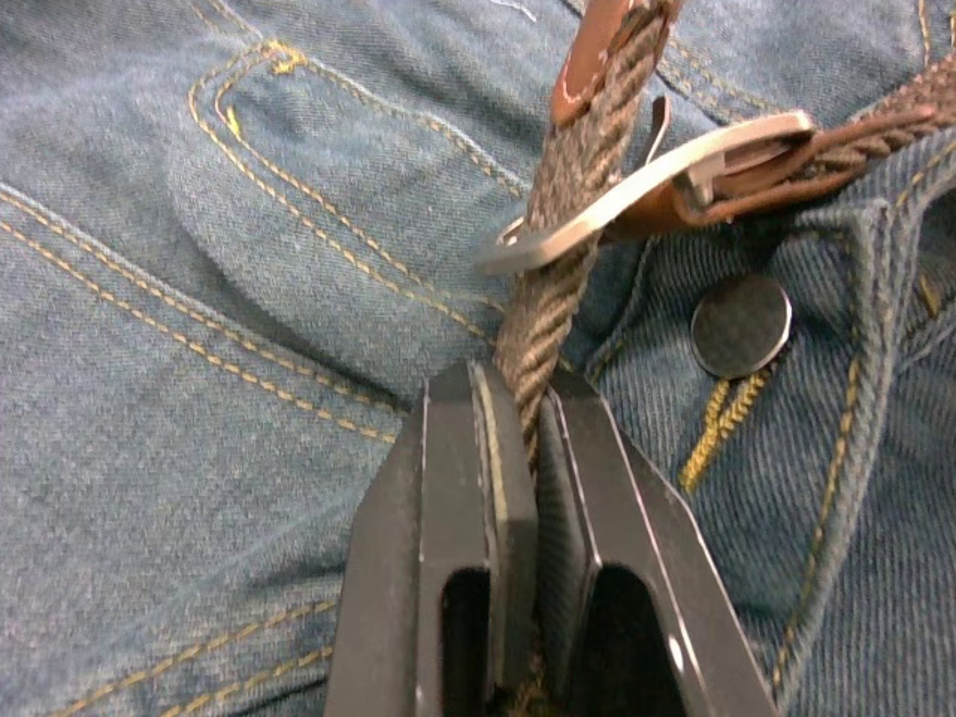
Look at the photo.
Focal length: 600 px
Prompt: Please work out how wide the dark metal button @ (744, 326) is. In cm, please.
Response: 1.5 cm

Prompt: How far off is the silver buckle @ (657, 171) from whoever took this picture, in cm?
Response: 7.4 cm

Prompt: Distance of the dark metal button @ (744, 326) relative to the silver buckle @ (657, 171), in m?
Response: 0.028 m

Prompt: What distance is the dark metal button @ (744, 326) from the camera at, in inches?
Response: 3.4 in

